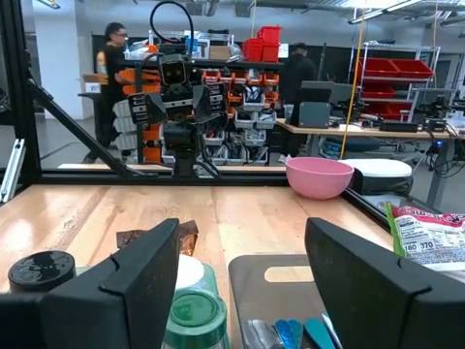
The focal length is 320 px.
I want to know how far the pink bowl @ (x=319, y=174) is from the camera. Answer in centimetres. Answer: Its depth is about 65.3 centimetres.
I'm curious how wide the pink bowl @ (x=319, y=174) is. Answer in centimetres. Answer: I'd estimate 12.9 centimetres.
